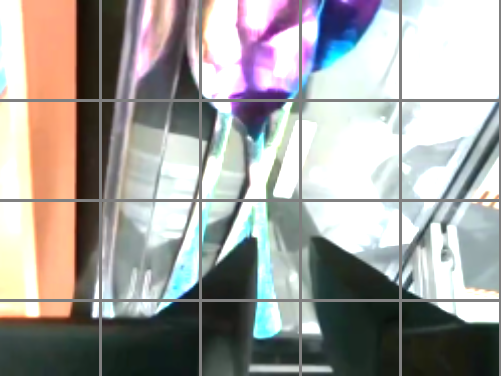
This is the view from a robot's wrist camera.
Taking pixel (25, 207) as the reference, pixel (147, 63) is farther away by 0.064 m.
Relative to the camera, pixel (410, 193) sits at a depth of 0.186 m.
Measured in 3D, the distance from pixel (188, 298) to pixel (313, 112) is 0.111 m.
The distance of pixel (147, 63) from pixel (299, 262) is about 0.132 m.
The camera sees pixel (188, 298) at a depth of 0.065 m.
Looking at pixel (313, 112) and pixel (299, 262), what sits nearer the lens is pixel (313, 112).
